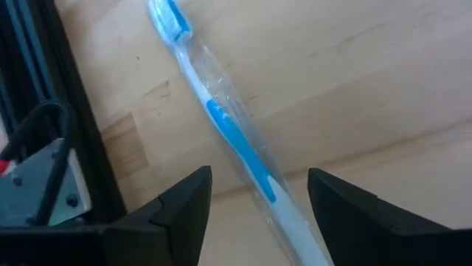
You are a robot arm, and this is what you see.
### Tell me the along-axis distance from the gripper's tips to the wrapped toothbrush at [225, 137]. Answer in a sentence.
Looking down the gripper's axis, the fingertips are behind the wrapped toothbrush at [225, 137] by 1.0 in.

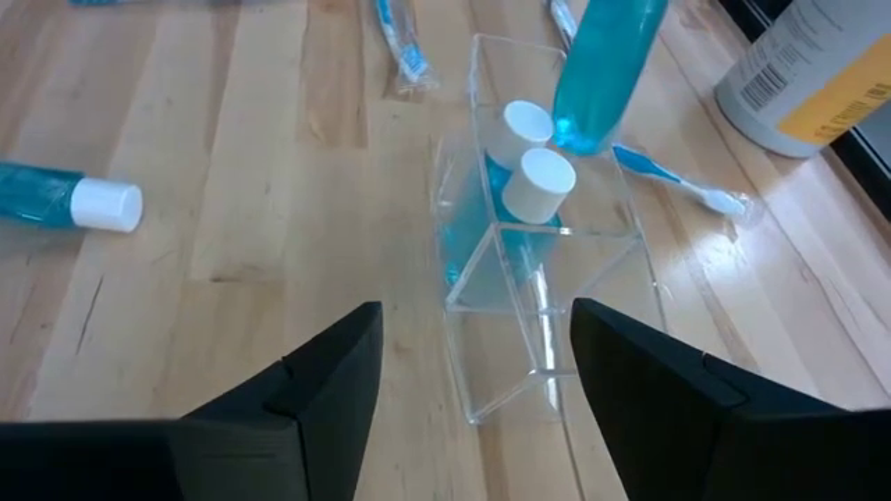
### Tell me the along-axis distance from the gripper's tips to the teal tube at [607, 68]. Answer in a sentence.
Looking down the gripper's axis, the fingertips are behind the teal tube at [607, 68] by 3.4 in.

